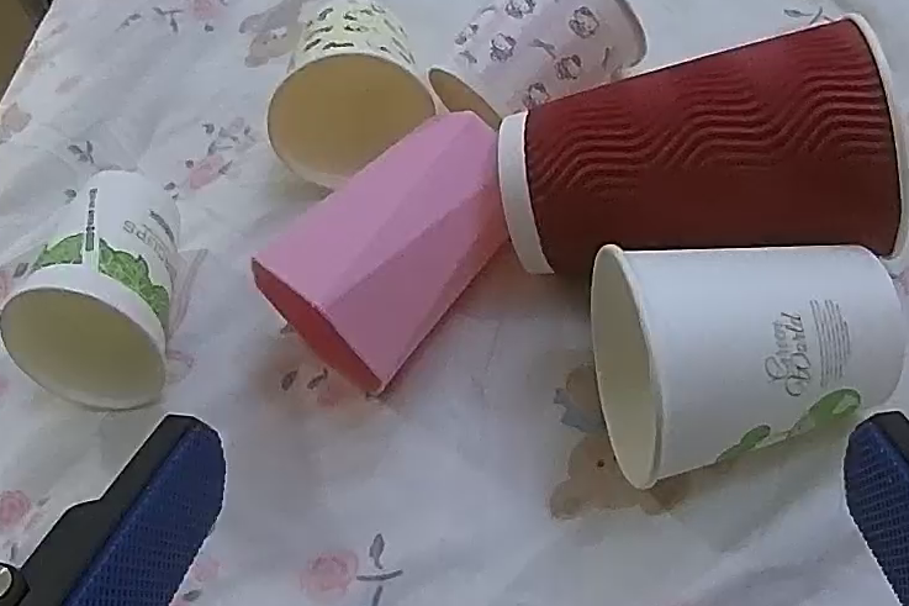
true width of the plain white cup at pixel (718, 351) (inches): 2.2
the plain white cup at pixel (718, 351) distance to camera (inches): 7.3
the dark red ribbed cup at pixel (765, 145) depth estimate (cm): 22.3
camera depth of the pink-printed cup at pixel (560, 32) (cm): 29.5
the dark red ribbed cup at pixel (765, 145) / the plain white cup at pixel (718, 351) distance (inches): 2.8
